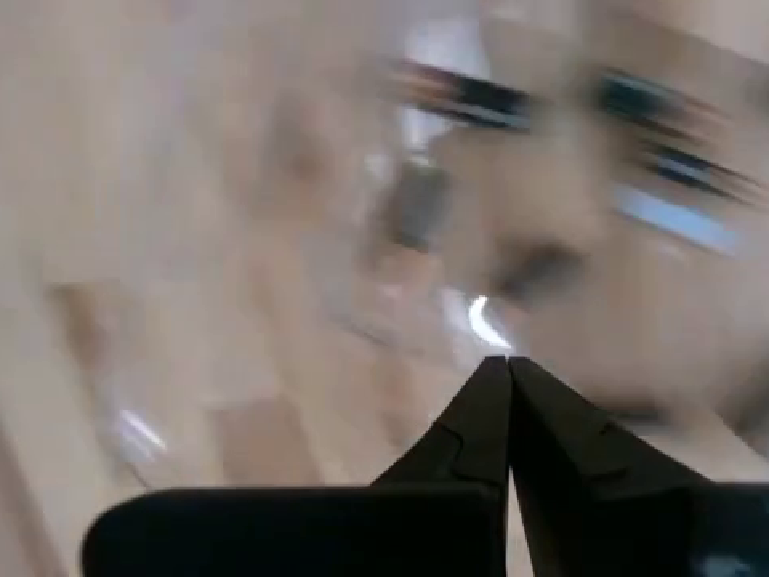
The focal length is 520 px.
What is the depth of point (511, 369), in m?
0.10
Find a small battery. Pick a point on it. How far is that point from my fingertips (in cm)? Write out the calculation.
Where the fingertips would meet: pixel (514, 378), depth ≈ 10.9 cm
Small battery: pixel (479, 103), depth ≈ 18.3 cm
Ahead = object depth - fingertip depth = 18.3 - 10.9 = 7.4 cm
Right of the fingertips ≈ -0.5 cm
Down from the fingertips ≈ -8.4 cm
Total distance = sqrt(ahead^2 + right^2 + down^2) = sqrt(7.4^2 + (-0.5)^2 + (-8.4)^2) = 11.2 cm
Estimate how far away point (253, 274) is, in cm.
20.0
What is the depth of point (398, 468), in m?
0.06
